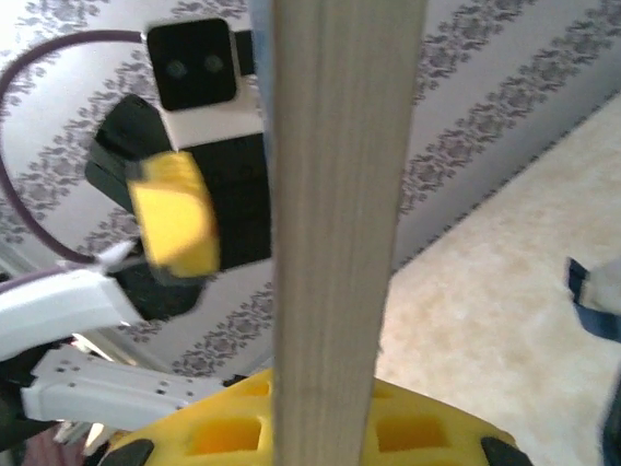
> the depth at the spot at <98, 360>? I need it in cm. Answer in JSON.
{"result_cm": 43.5}
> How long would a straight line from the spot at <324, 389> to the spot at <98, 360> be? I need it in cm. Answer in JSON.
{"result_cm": 45.7}
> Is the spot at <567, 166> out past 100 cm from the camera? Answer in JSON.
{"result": false}
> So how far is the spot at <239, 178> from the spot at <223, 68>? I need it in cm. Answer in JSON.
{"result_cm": 5.6}
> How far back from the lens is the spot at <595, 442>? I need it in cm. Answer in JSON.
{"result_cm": 33.2}
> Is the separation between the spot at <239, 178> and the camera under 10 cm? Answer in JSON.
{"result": false}
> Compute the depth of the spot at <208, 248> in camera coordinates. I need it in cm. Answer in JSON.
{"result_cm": 16.9}
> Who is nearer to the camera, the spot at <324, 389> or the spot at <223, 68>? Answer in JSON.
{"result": "spot at <324, 389>"}
